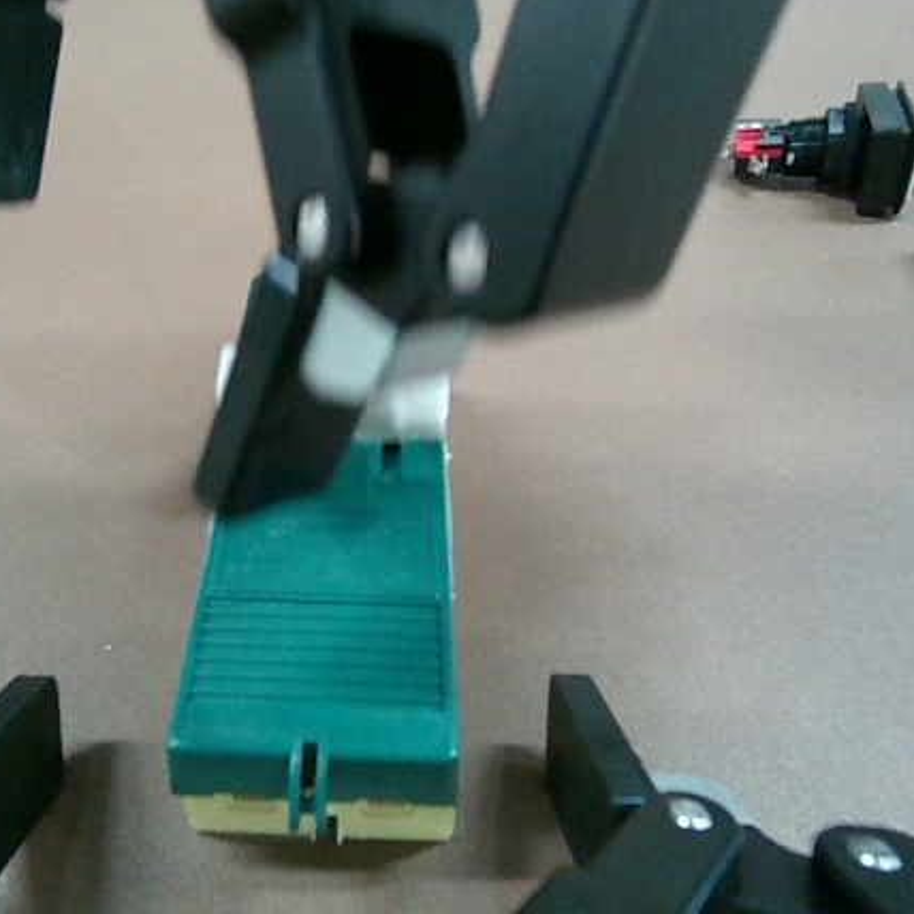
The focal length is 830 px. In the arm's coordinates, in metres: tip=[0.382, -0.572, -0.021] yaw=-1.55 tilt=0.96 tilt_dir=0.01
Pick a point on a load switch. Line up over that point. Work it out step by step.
Load switch: pixel (319, 650)
Where the gripper would land: (304, 723)
Error right in the image: about 0.004 m
Error up in the image: about -0.010 m, after correcting for the viewing angle (in raw pixels, the point is above the landing spot)
Image right, in the arm's axes = (cos(yaw), sin(yaw)) = (cos(-1.55), sin(-1.55)) = (0.021, -1.000)
Image up, in the arm's axes = (-sin(yaw), cos(yaw)) = (1.000, 0.021)
Move = error right * image right + error up * image up = 0.004 * (0.021, -1.000) + (-0.010) * (1.000, 0.021) = (-0.010, -0.004) m
New position = tip + move = (0.382, -0.572) + (-0.010, -0.004) = (0.372, -0.576) m
Length of the move = sqrt((-0.010)^2 + (-0.004)^2) = 0.011 m
Lined up already (within 0.02 m)? 0.011 < 0.02, so yes
